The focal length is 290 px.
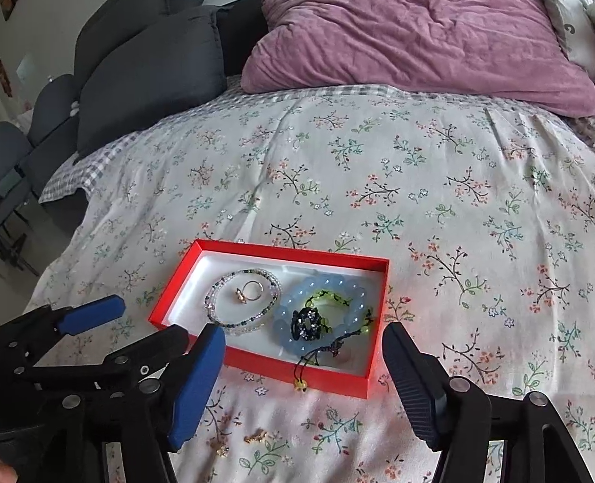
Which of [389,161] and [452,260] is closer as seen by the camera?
[452,260]

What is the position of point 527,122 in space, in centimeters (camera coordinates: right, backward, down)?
(34.8, -31.3, -18.7)

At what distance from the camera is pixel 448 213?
0.280 m

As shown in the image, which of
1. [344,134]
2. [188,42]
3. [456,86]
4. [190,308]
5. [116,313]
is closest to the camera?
[116,313]

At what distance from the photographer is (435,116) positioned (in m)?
0.356

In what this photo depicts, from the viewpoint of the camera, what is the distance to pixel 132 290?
310 millimetres

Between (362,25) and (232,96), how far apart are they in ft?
1.201

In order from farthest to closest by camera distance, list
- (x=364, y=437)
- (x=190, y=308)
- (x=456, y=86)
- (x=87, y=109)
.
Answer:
1. (x=87, y=109)
2. (x=456, y=86)
3. (x=190, y=308)
4. (x=364, y=437)

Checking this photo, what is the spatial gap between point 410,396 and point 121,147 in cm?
92.9

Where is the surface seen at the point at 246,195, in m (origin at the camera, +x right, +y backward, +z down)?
(-0.068, -0.382, -0.062)

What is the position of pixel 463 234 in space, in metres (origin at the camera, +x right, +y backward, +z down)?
(0.165, -0.256, -0.008)

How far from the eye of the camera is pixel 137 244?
1.231ft

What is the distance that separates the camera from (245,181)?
0.394 meters

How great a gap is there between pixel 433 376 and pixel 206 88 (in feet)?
2.783

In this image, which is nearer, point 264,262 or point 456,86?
point 264,262

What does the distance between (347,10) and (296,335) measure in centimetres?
64.8

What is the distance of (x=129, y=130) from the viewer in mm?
771

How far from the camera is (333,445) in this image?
16.9 cm

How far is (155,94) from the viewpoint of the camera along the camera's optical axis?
69.4 centimetres

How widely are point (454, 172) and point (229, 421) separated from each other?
1.143ft

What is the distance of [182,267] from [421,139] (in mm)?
319

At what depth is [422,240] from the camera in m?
0.265
